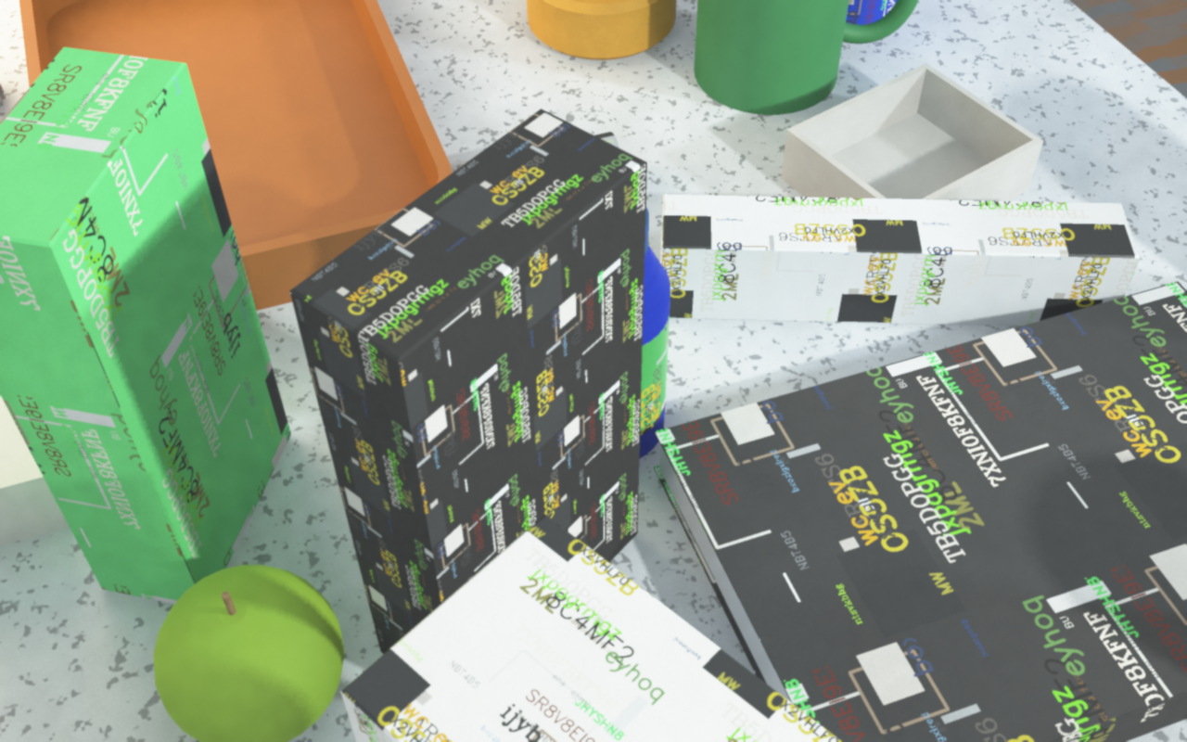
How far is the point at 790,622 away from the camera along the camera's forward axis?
0.46 metres

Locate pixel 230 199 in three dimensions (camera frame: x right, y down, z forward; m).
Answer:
(-0.176, -0.083, 0.639)

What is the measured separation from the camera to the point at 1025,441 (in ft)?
1.67

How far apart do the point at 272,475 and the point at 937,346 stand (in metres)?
0.29

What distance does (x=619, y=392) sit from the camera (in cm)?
43.3

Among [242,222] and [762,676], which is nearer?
[762,676]

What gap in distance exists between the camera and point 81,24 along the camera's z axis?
2.431 feet

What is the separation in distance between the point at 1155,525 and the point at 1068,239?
13.4cm

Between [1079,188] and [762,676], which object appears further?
[1079,188]

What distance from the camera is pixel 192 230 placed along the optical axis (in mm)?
430

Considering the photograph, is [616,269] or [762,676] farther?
[762,676]

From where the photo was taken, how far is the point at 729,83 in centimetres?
67.9

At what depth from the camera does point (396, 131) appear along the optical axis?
674 mm

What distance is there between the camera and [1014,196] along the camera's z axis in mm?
638

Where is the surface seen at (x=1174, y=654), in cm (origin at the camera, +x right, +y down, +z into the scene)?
(19.7, 9.6, 44.6)

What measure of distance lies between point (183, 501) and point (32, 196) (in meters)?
0.13

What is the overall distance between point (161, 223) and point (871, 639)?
27.0cm

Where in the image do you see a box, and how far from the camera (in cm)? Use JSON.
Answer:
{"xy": [132, 323], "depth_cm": 40.1}
